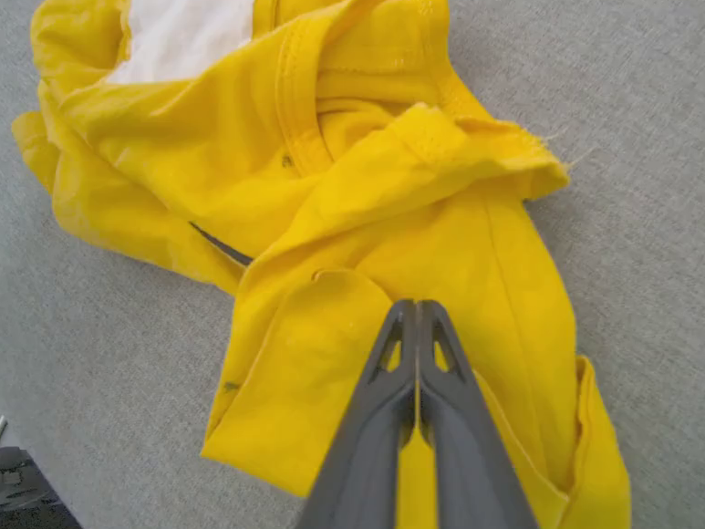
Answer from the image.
From this vantage point, how far off is the spot at [209, 513]? Roughly is fine. Use a full sentence.
The spot at [209, 513] has a depth from the camera of 0.16 m.
0.06 m — is the yellow cloth located at [348, 175] closer than that to the camera? Answer yes or no.
no
Tell me the distance from the viewpoint to the spot at [327, 134]. Roughly is fine. Use a full sentence.
The distance from the camera to the spot at [327, 134] is 0.15 m.
camera to the spot at [501, 302] distance pls
Roughly is fine. Use a full sentence.
The distance between the camera and the spot at [501, 302] comes out to 0.11 m.
What's the distance from my viewpoint to the spot at [85, 210]? Roughly is fine. Use a full sentence.
The camera sees the spot at [85, 210] at a depth of 0.18 m.
How much farther from the viewer is the spot at [451, 186] than the spot at [457, 389]? Roughly is fine. Use a full sentence.
From the viewpoint, the spot at [451, 186] is farther than the spot at [457, 389] by approximately 0.04 m.
Say the depth of the spot at [146, 37]. Roughly is fine. Use a full sentence.
The distance between the camera and the spot at [146, 37] comes out to 0.17 m.
